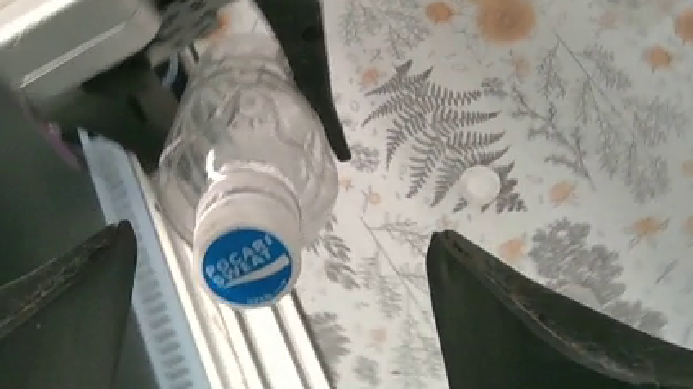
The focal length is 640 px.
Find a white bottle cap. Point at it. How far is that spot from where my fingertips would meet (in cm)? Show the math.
Where the fingertips would meet: at (280, 240), depth ~ 14.9 cm
White bottle cap: at (478, 183), depth ~ 50.4 cm
Forward = object depth - fingertip depth = 50.4 - 14.9 = 35.5 cm
Right of the fingertips ~ 15.1 cm
Down from the fingertips ~ 0.1 cm
Total distance = sqrt(forward**2 + right**2 + down**2) = sqrt(35.5**2 + 15.1**2 + 0.1**2) = 38.6 cm
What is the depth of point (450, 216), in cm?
50.4
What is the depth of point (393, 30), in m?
0.563
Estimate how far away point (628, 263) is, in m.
0.463
